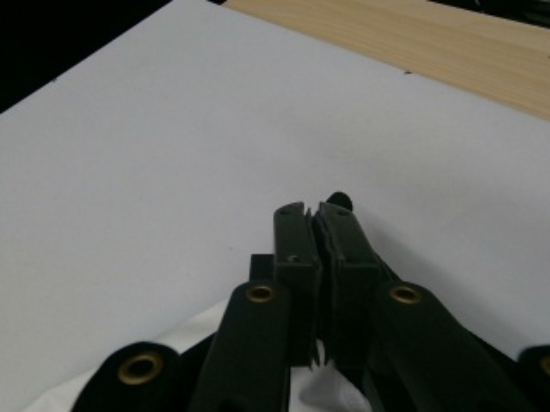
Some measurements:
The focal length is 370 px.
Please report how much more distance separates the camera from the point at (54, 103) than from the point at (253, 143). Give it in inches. around 2.3 in
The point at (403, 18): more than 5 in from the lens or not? yes
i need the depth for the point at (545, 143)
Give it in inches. around 6.0 in
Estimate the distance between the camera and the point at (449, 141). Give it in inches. around 6.4 in
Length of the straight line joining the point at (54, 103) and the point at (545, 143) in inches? around 10.9 in
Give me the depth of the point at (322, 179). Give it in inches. around 6.5 in
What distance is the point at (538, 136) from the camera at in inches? around 6.1 in
